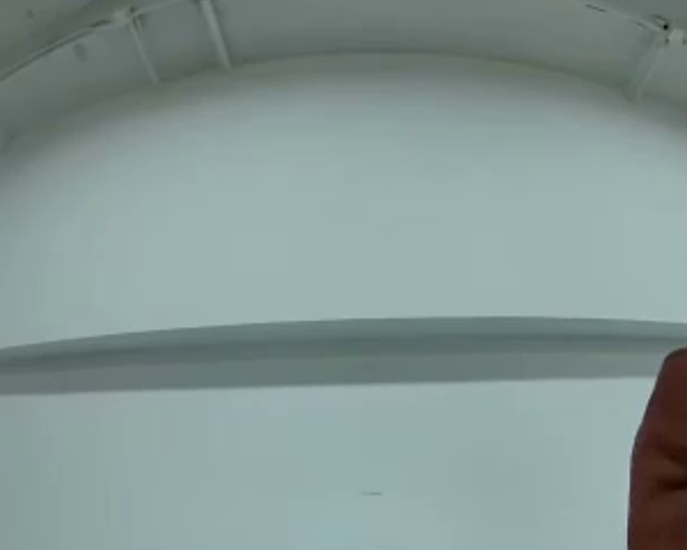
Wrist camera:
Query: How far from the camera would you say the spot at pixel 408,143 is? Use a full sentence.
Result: The estimated depth of the spot at pixel 408,143 from the camera is 135.5 cm.
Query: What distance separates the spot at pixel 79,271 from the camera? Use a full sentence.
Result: The estimated depth of the spot at pixel 79,271 from the camera is 116.1 cm.
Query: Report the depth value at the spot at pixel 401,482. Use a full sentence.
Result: The spot at pixel 401,482 lies at roughly 85.1 cm from the camera.
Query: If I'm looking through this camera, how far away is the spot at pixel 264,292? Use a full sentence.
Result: The z-distance from the camera to the spot at pixel 264,292 is 103.4 cm.
